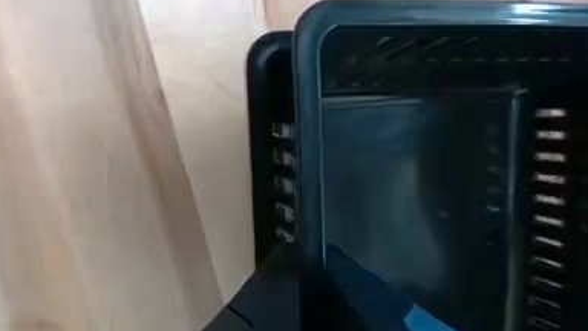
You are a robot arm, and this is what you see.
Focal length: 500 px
Which way should you move, and how far in each direction, so you point directly at the black basket at (515, 146)? [centimetres] A rough figure will do. right 7 centimeters / up 1 centimeter
how far is the black basket at (515, 146) in front of gripper along the direction its pointing
[centimetres] A rough figure will do. 6 centimeters
